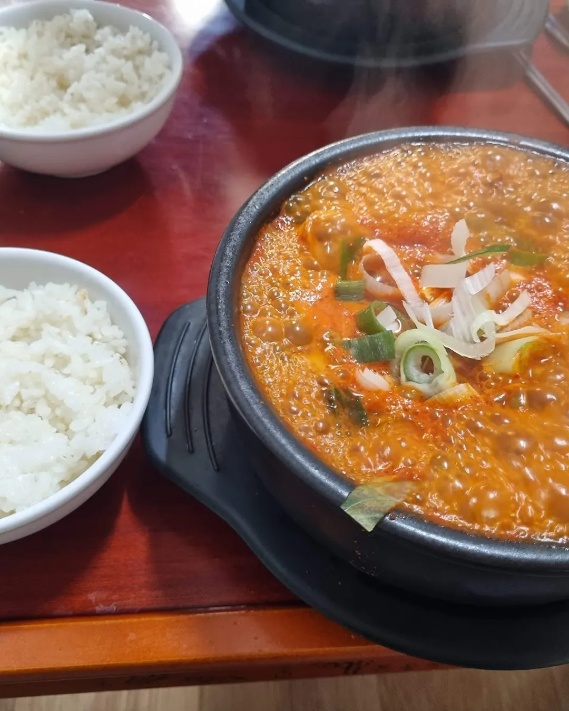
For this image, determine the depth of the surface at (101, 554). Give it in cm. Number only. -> 37
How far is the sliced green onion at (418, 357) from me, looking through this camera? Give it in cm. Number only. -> 33
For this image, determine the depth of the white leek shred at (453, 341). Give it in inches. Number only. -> 13
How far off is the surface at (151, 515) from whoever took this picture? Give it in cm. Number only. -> 38
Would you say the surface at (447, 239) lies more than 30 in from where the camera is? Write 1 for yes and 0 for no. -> 0
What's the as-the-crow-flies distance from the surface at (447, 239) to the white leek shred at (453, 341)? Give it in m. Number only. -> 0.06
